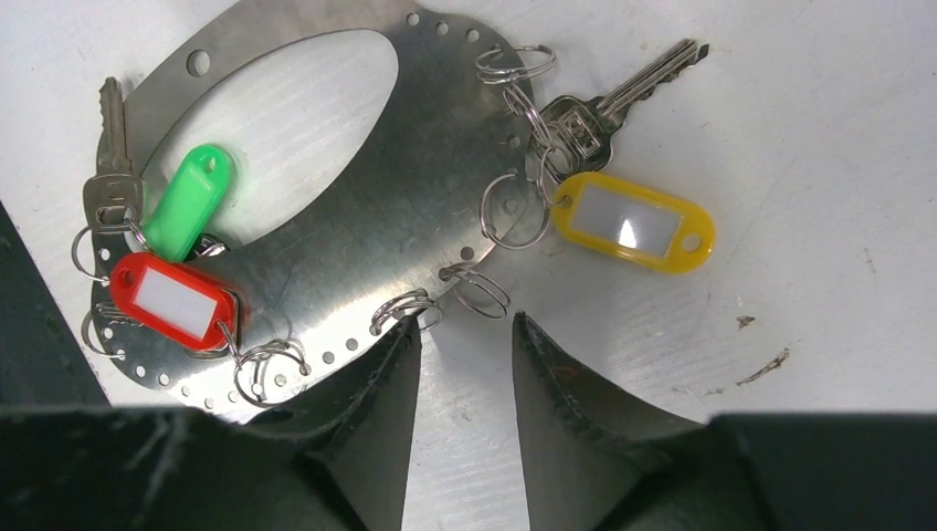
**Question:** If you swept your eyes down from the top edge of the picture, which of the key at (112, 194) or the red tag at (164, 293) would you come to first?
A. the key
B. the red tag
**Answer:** A

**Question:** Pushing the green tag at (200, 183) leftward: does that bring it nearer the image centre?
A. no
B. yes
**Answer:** A

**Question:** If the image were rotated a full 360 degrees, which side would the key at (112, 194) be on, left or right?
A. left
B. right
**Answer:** A

